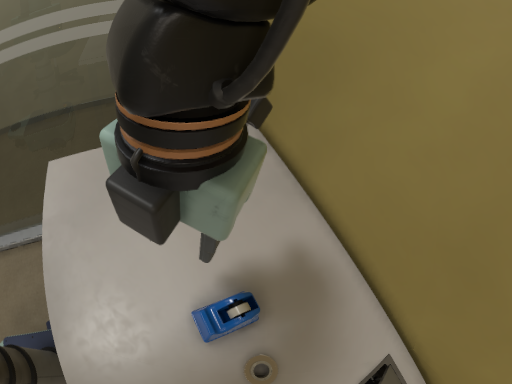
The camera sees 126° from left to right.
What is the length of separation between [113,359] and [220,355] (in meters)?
0.172

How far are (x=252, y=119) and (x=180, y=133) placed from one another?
93 millimetres

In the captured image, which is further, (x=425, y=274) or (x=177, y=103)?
(x=425, y=274)

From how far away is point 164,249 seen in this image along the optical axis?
38.7 cm

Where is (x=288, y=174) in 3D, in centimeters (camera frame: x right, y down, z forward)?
(8.2, -4.4, 58.5)

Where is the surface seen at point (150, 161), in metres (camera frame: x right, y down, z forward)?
(-0.043, -0.013, 0.089)

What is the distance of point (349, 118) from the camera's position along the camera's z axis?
0.407 m

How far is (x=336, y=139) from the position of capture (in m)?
0.450

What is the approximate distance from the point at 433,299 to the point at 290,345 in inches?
10.81

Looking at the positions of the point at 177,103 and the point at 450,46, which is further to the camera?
the point at 450,46

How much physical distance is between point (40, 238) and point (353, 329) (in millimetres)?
1501

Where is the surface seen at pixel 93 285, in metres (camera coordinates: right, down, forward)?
(-0.276, 0.159, 0.306)

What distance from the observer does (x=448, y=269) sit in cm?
27.9

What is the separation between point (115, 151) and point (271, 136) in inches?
22.54

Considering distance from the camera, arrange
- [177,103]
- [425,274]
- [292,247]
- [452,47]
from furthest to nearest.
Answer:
[292,247] → [425,274] → [452,47] → [177,103]

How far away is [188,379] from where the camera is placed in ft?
0.854

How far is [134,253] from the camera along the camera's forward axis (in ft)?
1.199

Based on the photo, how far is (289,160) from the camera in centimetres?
60.6

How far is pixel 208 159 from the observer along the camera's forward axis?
96 mm

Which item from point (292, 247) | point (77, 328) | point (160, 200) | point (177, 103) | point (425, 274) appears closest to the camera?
point (177, 103)

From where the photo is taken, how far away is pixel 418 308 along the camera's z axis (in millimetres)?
337

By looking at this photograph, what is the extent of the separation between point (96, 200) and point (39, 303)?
99.0 cm

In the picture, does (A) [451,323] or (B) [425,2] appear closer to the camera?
(B) [425,2]
